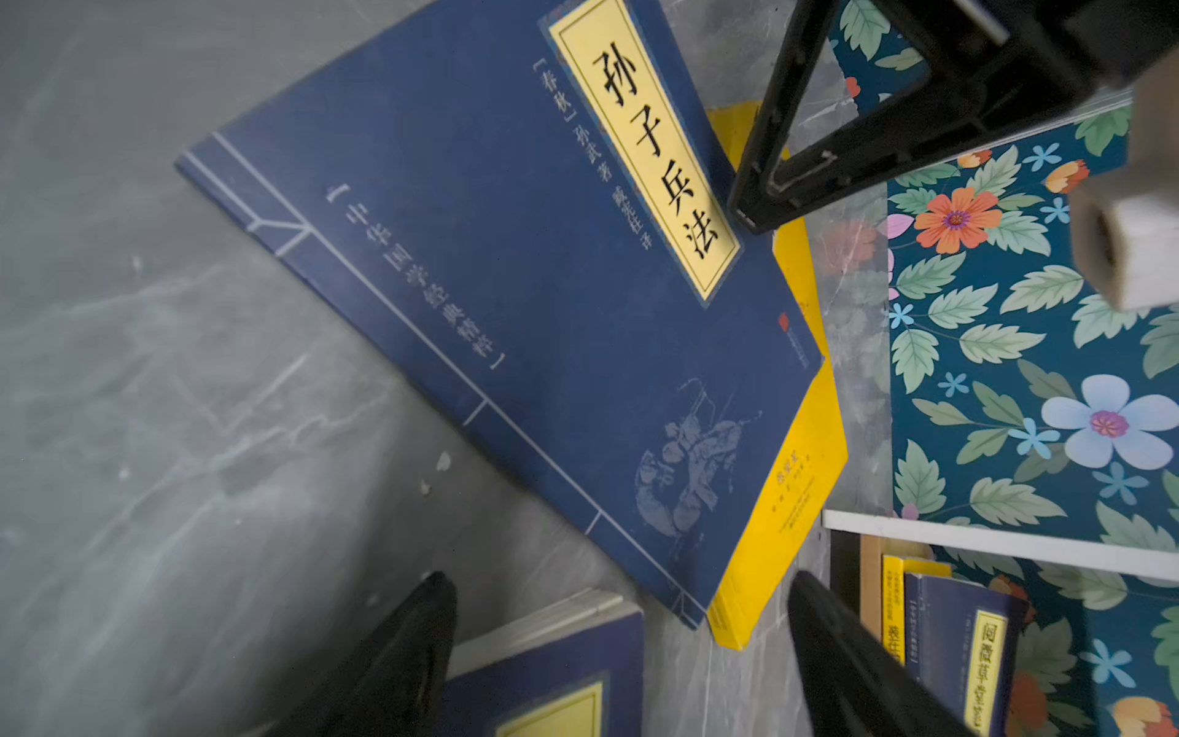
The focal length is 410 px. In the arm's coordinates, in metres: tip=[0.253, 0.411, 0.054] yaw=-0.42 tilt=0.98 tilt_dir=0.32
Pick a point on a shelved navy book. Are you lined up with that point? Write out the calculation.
Shelved navy book: pixel (485, 180)
Spot straight below the gripper: (611, 592)
Gap right in the image ≈ -0.023 m
Gap up in the image ≈ 0.091 m
Image right, in the arm's axes = (cos(yaw), sin(yaw)) = (cos(-0.42), sin(-0.42)) = (0.913, -0.408)
Image up, in the arm's axes = (-sin(yaw), cos(yaw)) = (0.408, 0.913)
Move = gap right × image right + gap up × image up = -0.023 × (0.913, -0.408) + 0.091 × (0.408, 0.913) = (0.016, 0.092) m
New position = tip + move = (0.253, 0.411) + (0.016, 0.092) = (0.269, 0.503) m
Distance to move = √(0.016² + 0.092²) = 0.093 m
Lined up (within 0.02 m)? 0.093 ≥ 0.02, so no
